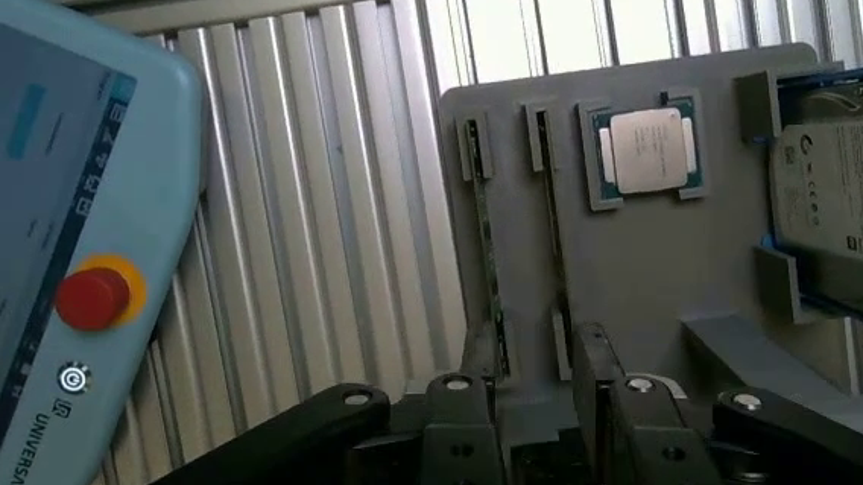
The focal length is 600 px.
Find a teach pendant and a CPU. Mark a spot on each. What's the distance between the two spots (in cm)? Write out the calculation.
Teach pendant: at (76, 253), depth ≈ 30.2 cm
CPU: at (646, 149), depth ≈ 31.3 cm
Gap in the image plane ≈ 29.8 cm
Depth gap = 31.3 - 30.2 = 1.1 cm
Straight-line distance = √(gap in the image plane² + depth gap²) = √(29.8² + 1.1²) = 29.8 cm
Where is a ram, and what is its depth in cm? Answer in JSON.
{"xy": [488, 253], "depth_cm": 32.4}
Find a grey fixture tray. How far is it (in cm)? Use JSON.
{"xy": [654, 298], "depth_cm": 33.0}
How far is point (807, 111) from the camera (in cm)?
27.8
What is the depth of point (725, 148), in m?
0.33
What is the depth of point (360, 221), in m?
0.34
